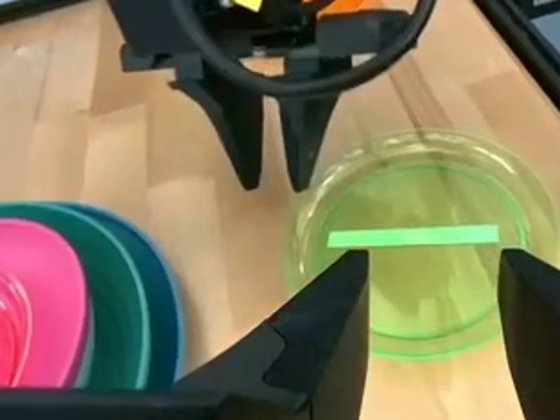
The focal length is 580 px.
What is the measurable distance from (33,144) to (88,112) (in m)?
0.047

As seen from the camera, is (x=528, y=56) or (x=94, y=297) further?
(x=528, y=56)

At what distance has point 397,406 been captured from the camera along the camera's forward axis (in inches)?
10.85

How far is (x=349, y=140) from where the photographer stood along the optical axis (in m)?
0.394

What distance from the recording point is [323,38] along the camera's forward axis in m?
0.285

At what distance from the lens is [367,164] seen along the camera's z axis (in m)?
0.375

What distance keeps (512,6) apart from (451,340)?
0.294 metres

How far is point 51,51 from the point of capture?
0.569m

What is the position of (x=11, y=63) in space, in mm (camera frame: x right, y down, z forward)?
(-242, -136, 571)

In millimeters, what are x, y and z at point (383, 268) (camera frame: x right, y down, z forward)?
(58, 33, 323)

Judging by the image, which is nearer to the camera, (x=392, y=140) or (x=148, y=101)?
(x=392, y=140)

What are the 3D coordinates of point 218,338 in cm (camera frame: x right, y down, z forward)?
(-3.1, 6.8, 32.7)

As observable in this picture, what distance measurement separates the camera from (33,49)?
576 mm

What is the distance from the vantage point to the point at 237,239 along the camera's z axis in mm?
366

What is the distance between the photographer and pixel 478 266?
1.009ft

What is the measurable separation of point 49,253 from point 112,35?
29.9cm

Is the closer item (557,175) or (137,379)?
(137,379)

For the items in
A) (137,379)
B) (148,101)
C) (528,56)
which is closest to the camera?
(137,379)

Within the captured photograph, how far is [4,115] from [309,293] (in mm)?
495

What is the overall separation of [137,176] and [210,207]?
70 mm

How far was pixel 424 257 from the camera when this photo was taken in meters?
0.320

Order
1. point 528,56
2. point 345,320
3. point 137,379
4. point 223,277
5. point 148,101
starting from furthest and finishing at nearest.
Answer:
point 148,101 > point 528,56 > point 223,277 > point 137,379 > point 345,320
